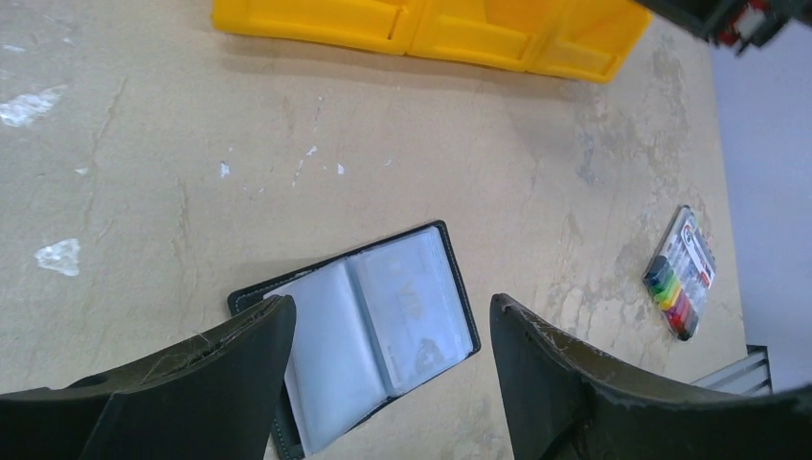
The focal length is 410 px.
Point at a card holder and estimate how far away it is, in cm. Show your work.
Position in the image: (384, 334)
Edges: (332, 258), (384, 404)
Span in the image = √((384 − 332)² + (404 − 258)²) = 155 px
Actual span ≈ 9.9 cm
Distance = focal length × actual span ÷ span in the image = 410 × 9.9 ÷ 155 = 26.2 cm
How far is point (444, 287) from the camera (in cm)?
29.4
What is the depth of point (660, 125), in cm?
51.3
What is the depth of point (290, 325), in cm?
14.2
